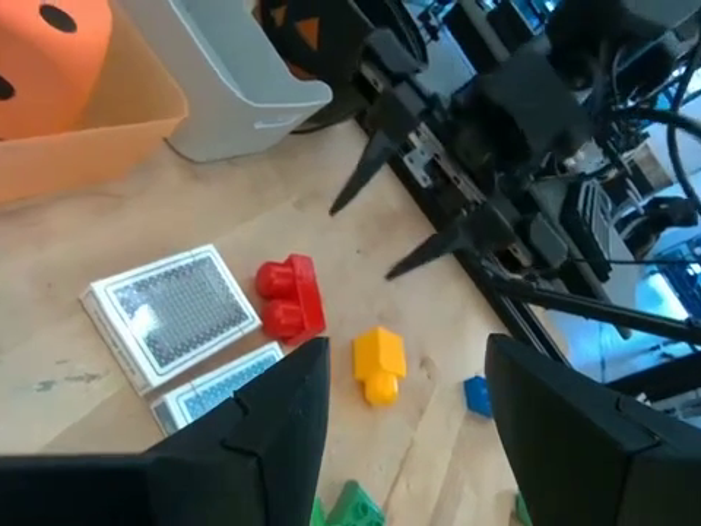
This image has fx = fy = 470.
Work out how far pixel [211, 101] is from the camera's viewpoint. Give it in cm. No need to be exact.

33

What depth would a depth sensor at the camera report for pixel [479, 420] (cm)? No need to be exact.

50

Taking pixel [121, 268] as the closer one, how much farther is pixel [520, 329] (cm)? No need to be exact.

37

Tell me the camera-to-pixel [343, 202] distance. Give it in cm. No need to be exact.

29

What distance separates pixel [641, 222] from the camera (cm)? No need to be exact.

384

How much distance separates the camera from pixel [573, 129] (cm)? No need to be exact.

24

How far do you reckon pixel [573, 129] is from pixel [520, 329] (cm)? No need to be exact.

47

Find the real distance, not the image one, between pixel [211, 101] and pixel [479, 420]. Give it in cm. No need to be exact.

40

